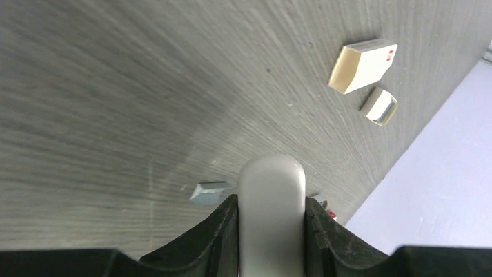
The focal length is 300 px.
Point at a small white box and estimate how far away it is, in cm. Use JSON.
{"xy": [379, 106], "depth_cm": 29.6}
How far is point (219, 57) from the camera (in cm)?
12.8
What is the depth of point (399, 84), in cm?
35.0
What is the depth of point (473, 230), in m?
0.66
